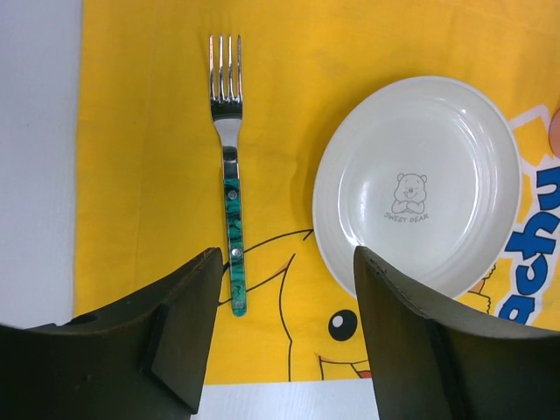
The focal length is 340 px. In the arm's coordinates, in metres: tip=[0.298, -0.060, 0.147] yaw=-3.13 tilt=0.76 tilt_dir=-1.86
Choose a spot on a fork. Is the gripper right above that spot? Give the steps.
Fork: pixel (226, 108)
Going straight down, the gripper lands at: (245, 211)
Error right in the picture ≈ -0.013 m
Error up in the picture ≈ 0.078 m
Picture right, in the arm's axes = (cos(yaw), sin(yaw)) = (cos(-3.13), sin(-3.13)) = (-1.000, -0.012)
Picture up, in the arm's axes = (-sin(yaw), cos(yaw)) = (0.012, -1.000)
Move = error right * picture right + error up * picture up = -0.013 * (-1.000, -0.012) + 0.078 * (0.012, -1.000) = (0.014, -0.078) m
New position = tip + move = (0.298, -0.060) + (0.014, -0.078) = (0.312, -0.138) m
Distance to move = sqrt(0.014^2 + (-0.078)^2) = 0.079 m
Lined up (within 0.02 m)? 0.079 >= 0.02, so no
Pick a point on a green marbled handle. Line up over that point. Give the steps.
Green marbled handle: pixel (232, 188)
Going straight down, the gripper lands at: (245, 211)
Error right in the picture ≈ -0.011 m
Error up in the picture ≈ 0.019 m
Picture right, in the arm's axes = (cos(yaw), sin(yaw)) = (cos(-3.13), sin(-3.13)) = (-1.000, -0.012)
Picture up, in the arm's axes = (-sin(yaw), cos(yaw)) = (0.012, -1.000)
Move = error right * picture right + error up * picture up = -0.011 * (-1.000, -0.012) + 0.019 * (0.012, -1.000) = (0.011, -0.019) m
New position = tip + move = (0.298, -0.060) + (0.011, -0.019) = (0.309, -0.079) m
Distance to move = sqrt(0.011^2 + (-0.019)^2) = 0.022 m
Already lined up (within 0.02 m)? 0.022 >= 0.02, so no
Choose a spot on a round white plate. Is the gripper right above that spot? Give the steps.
Round white plate: pixel (418, 179)
Going straight down, the gripper lands at: (245, 211)
Error right in the picture ≈ 0.153 m
Error up in the picture ≈ 0.022 m
Picture right, in the arm's axes = (cos(yaw), sin(yaw)) = (cos(-3.13), sin(-3.13)) = (-1.000, -0.012)
Picture up, in the arm's axes = (-sin(yaw), cos(yaw)) = (0.012, -1.000)
Move = error right * picture right + error up * picture up = 0.153 * (-1.000, -0.012) + 0.022 * (0.012, -1.000) = (-0.153, -0.024) m
New position = tip + move = (0.298, -0.060) + (-0.153, -0.024) = (0.145, -0.084) m
Distance to move = sqrt((-0.153)^2 + (-0.024)^2) = 0.155 m
Lined up (within 0.02 m)? 0.155 >= 0.02, so no
